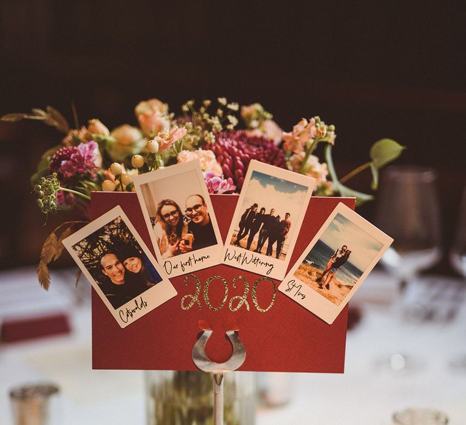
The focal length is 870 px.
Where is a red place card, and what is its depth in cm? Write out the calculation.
Position in the image: (220, 310)
Edges: (93, 306), (346, 312)
Size in pixels = √((346 − 93)² + (312 − 306)²) = 253 px
Physical size ≈ 20.2 cm
Distance = focal length × physical size ÷ size in pixels = 870 × 20.2 ÷ 253 = 69.5 cm
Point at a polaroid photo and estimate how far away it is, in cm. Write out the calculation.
Position in the image: (335, 263)
Edges: (303, 306), (367, 221)
Size in pixels = √((367 − 303)² + (306 − 221)²) = 106 px
Physical size ≈ 8.4 cm
Distance = focal length × physical size ÷ size in pixels = 870 × 8.4 ÷ 106 = 68.9 cm
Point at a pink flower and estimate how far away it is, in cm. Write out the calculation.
Position in the image: (243, 153)
Edges: (209, 148), (284, 155)
Size in pixels = √((284 − 209)² + (155 − 148)²) = 75 px
Physical size ≈ 6.3 cm
Distance = focal length × physical size ÷ size in pixels = 870 × 6.3 ÷ 75 = 73.1 cm
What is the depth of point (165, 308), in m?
0.693
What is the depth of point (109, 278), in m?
0.689
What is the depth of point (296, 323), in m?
0.697
